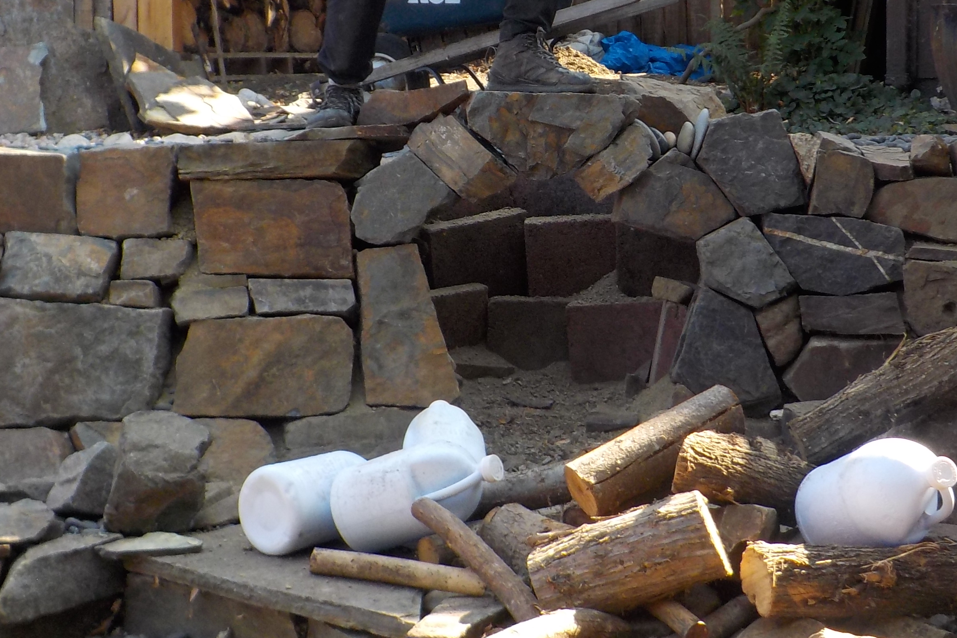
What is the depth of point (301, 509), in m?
2.513
